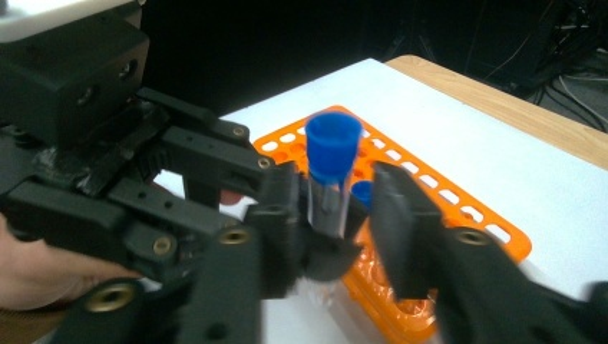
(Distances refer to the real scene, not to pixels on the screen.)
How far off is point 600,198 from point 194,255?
376 millimetres

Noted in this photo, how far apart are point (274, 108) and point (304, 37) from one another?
837 mm

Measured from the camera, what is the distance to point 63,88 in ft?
0.302

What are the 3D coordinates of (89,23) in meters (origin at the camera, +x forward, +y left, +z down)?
(0.108, 0.074, -0.052)

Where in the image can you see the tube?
(327,194)

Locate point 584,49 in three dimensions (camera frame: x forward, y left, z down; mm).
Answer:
(1538, -1393, -606)

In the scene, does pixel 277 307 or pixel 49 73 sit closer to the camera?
pixel 49 73

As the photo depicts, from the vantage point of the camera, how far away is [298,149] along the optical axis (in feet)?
1.100

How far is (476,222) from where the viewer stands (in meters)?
0.239

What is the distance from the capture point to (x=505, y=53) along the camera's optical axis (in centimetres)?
130.0

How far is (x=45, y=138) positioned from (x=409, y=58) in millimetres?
609

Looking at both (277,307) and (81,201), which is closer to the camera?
(81,201)

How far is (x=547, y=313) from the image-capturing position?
0.047m

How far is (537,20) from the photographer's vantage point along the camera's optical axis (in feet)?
3.857

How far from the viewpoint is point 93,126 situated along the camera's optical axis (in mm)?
117

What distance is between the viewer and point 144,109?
0.139 metres

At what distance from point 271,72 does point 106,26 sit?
108.4cm
